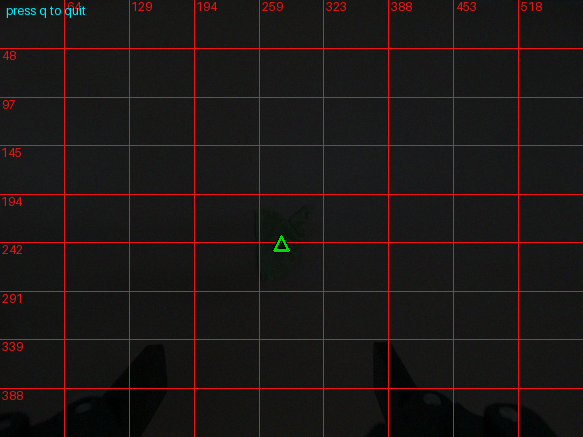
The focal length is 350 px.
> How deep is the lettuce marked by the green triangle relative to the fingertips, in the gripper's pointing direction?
Roughly 0.407 m
